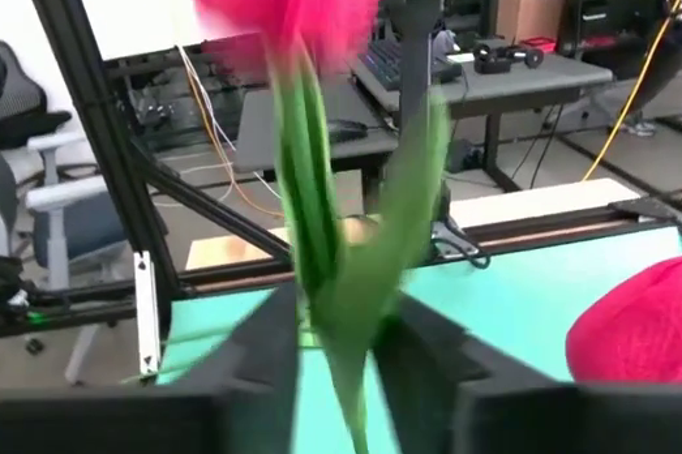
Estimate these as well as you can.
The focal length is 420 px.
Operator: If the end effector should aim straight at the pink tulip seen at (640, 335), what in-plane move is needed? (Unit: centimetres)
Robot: right 6.5 cm, down 0.1 cm
